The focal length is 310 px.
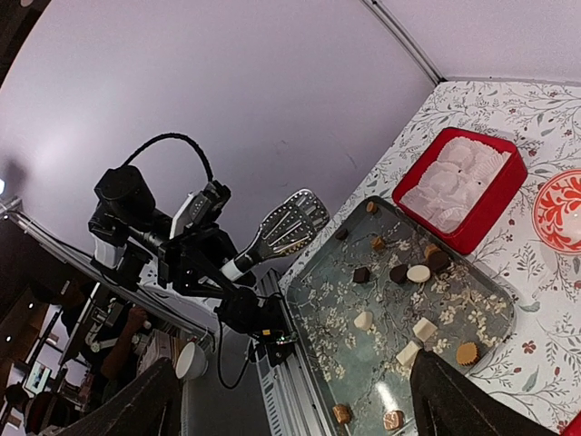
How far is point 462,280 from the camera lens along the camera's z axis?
1.274 ft

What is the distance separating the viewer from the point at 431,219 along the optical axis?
18.69 inches

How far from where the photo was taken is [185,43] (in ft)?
2.009

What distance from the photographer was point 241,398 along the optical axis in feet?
2.013

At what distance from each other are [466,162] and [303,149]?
40.7 cm

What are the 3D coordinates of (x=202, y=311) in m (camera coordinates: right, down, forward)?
(-0.266, 0.279, 0.870)

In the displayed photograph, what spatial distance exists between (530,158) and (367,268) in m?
0.352

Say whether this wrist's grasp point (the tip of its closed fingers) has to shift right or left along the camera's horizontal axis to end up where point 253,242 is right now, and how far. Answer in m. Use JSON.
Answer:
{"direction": "left", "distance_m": 0.042}

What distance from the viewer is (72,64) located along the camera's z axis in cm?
55.5

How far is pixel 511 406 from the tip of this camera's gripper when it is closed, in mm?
320

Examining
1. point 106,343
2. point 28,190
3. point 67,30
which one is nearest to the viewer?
point 67,30

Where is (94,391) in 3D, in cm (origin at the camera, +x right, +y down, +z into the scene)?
(-212.3, 187.7, 250.0)

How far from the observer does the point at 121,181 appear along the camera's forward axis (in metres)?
0.348

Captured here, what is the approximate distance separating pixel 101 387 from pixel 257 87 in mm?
3539

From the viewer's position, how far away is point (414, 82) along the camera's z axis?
0.769 meters

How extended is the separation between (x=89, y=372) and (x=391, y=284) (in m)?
3.800

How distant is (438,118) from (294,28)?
405 millimetres

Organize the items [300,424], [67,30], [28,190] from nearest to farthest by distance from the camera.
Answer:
1. [300,424]
2. [67,30]
3. [28,190]

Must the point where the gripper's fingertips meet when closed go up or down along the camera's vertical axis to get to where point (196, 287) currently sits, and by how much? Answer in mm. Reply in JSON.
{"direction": "down", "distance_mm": 34}

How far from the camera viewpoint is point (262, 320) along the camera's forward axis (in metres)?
0.651

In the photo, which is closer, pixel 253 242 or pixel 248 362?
pixel 253 242

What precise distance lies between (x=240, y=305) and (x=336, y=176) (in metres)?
0.419

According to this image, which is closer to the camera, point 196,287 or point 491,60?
point 196,287

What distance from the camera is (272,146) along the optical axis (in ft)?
2.459

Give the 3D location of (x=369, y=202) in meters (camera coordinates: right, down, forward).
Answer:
(0.169, -0.033, 0.670)

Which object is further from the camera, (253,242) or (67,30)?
(67,30)

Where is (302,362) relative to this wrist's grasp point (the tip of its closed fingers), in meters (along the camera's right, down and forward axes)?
(0.019, 0.226, 0.456)
